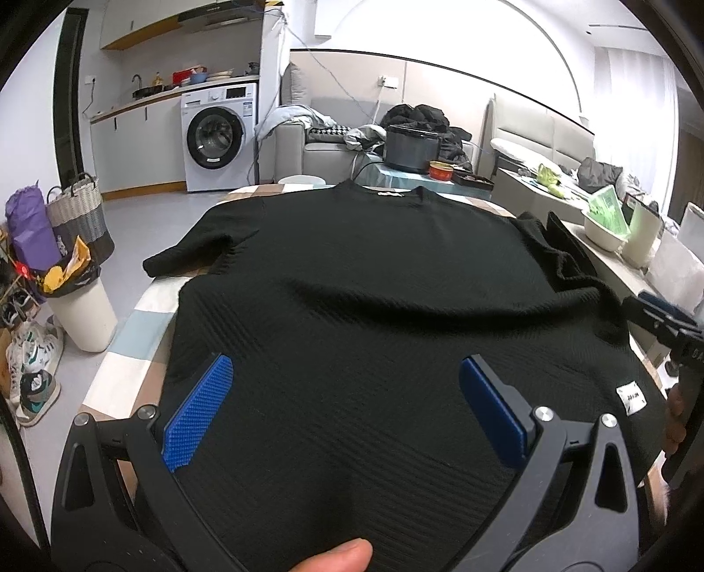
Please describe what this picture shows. The picture shows a black long-sleeved garment spread over a checked surface in a home, with dark gripper jaws bearing blue pads in the foreground and a kitchen area, a sofa and various household items in the background.
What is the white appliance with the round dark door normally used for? It is normally used for washing clothes.
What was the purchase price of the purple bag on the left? The purchase price of the purple bag cannot be determined from the photo.
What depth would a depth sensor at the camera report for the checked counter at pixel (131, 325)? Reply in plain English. It's roughly 0.282 metres from the lens.
